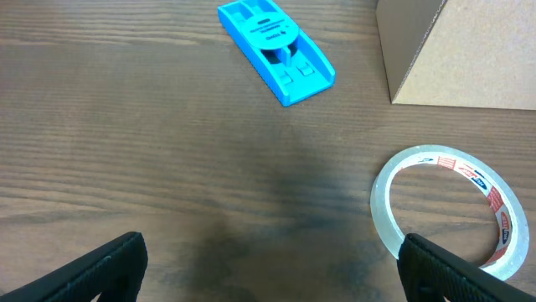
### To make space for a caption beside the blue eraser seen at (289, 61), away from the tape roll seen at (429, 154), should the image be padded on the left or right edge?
Left

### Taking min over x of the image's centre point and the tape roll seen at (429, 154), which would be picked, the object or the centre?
The centre

